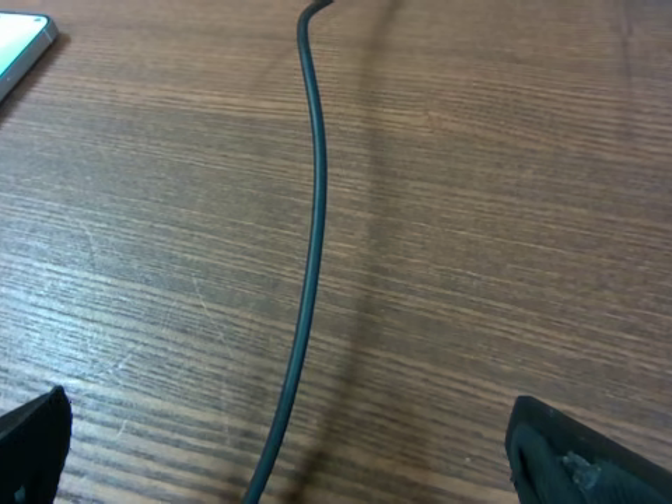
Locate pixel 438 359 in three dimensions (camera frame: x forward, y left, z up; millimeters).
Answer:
(136, -29, -31)

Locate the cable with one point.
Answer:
(319, 210)

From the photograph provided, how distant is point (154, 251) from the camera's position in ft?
0.505

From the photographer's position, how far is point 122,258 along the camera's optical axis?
0.501 feet

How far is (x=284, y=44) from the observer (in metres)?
0.212

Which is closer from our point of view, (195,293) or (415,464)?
(415,464)

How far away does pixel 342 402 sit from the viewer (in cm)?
12.9

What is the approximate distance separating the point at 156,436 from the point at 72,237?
0.081m

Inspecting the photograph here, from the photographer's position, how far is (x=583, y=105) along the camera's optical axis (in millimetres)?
188

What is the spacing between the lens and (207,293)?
0.478 feet

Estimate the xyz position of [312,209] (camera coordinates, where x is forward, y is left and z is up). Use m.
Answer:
(0.159, 0.008, 0.015)

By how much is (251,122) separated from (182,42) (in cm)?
6.9

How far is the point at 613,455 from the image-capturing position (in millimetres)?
72

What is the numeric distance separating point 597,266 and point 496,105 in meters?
0.076

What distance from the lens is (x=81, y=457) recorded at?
12.0 cm

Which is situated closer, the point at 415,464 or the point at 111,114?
the point at 415,464

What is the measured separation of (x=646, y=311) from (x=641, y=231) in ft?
0.095

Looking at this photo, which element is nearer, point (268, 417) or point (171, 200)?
point (268, 417)
